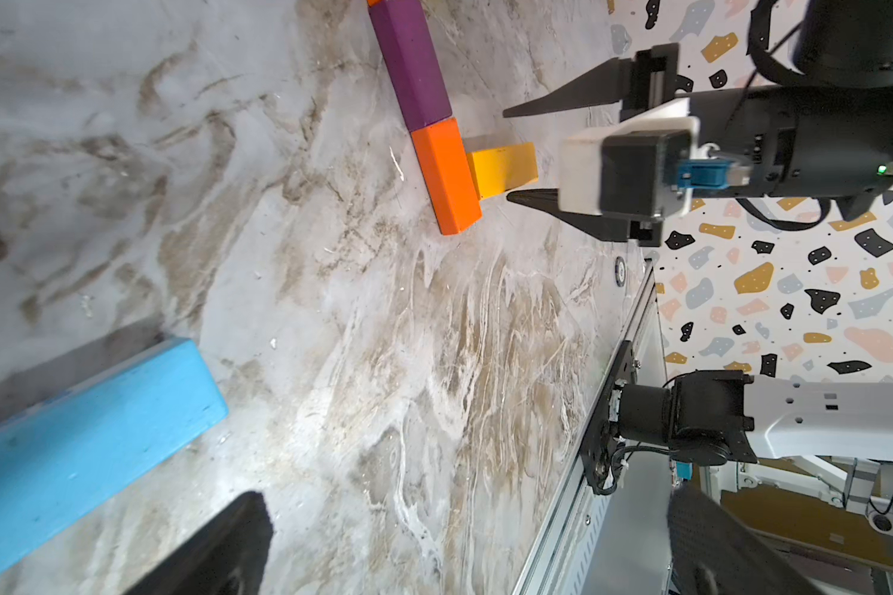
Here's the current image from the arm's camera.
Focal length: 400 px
> How far are the fingers' ends from the long blue block at 12,485 (millimeters)? Digits only.
111
> To aim straight at the purple block at 398,15, how far up or down in the end effector's frame should the gripper travel (millimeters)? Digits only. Count down as positive.
-108
> What forward distance along the gripper's axis separates the fingertips from the long orange block at 438,142 (millimeters)? Digits only.
178
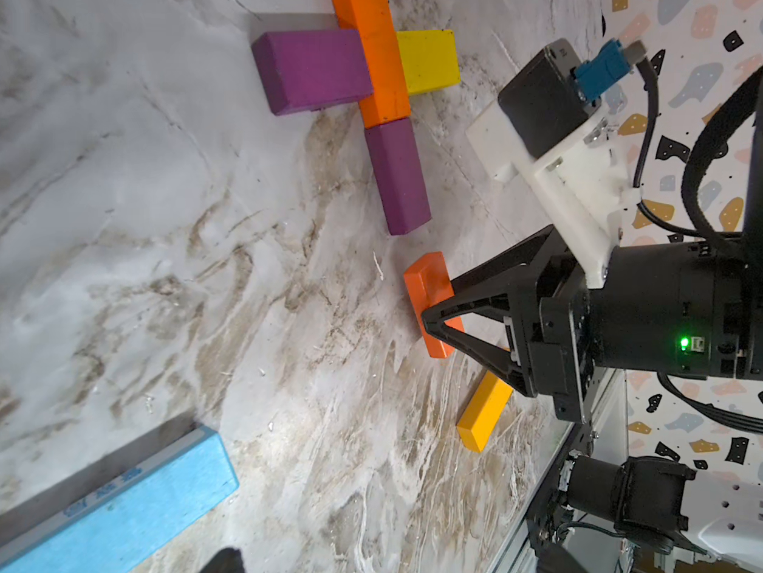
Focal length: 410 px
> How far are the fingers' ends from the yellow block at 425,47 (millimeters)? Digits only.
268
> To aim straight at the dark purple block at 311,64, how far up or down in the end effector's frame should the gripper travel (millimeters)? Digits only. Use signs: + is down.
-107
> What forward distance along the gripper's axis separates the fingertips from the dark purple block at 311,64 (millimeters)? Digits only.
164
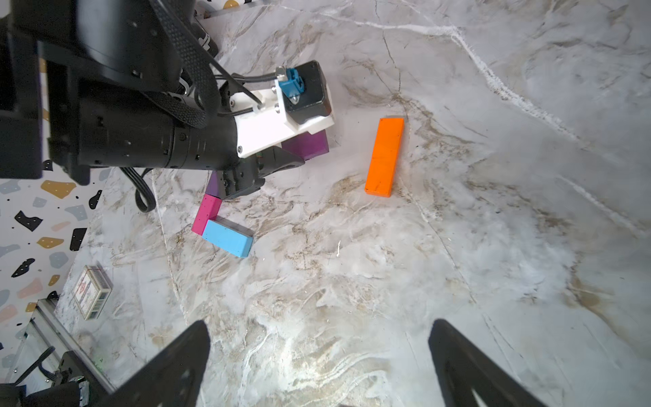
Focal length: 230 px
> How far are the fingers' ends from the purple block at 211,191 (millimeters)? Digits only.
332
> To aim straight at the short orange block at 390,129, how far up or down in the end effector's frame should the gripper travel (millimeters)? Digits only. Use signs: + is down.
-39
> What forward distance along the gripper's axis separates the fingertips from the short orange block at 390,129 (millimeters)? Digits only.
217
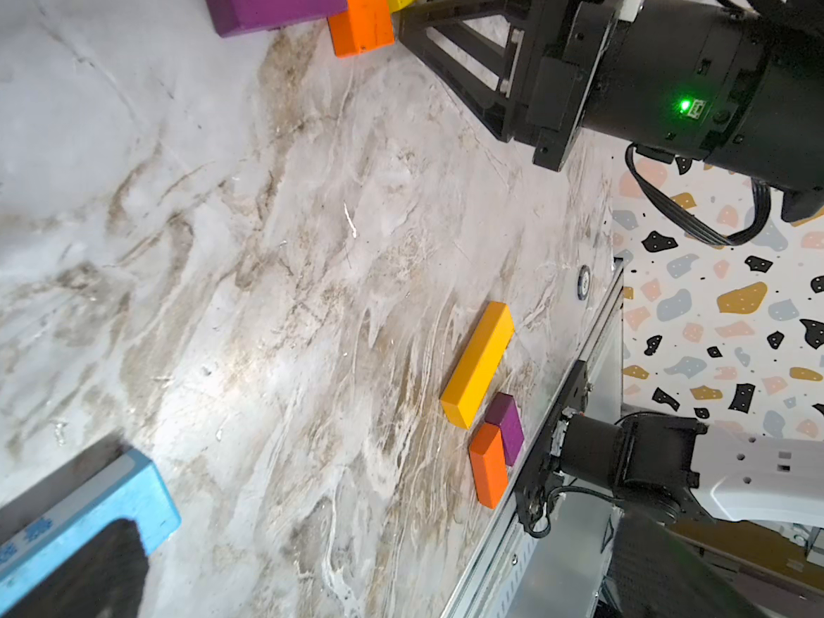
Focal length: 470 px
> How far are the fingers' ends from the long orange block at 488,445 (millimeters)? Digits only.
298
